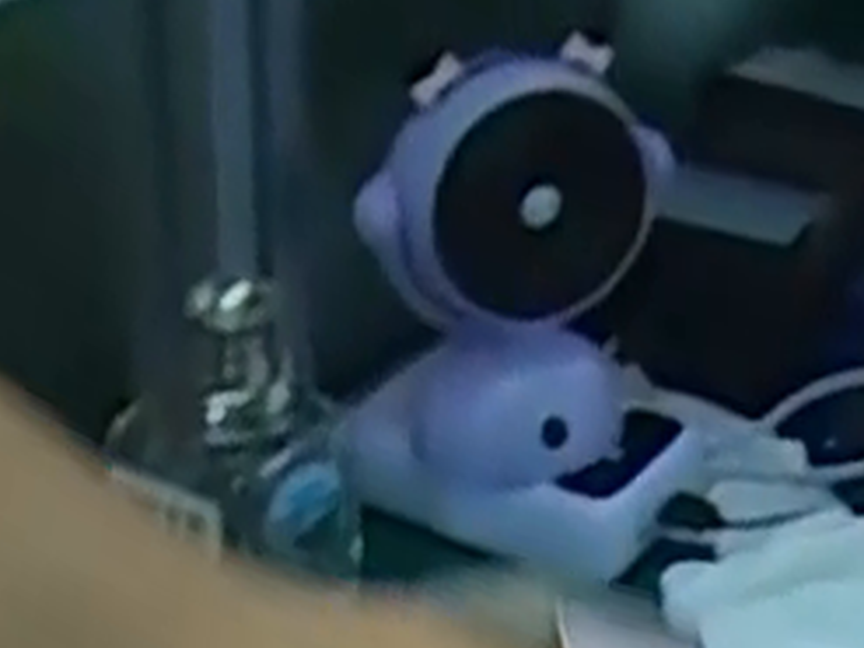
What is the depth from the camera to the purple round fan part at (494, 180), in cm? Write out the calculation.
Edge pixels: (362, 186), (664, 184)
Real size parallel to the image plane ≈ 8.9 cm
Size in pixels = √((664 - 362)² + (186 - 184)²) = 302 px
Focal length ≈ 2000 px
Depth = focal length × real size / size in pixels = 2000 × 8.9 / 302 = 58.9 cm
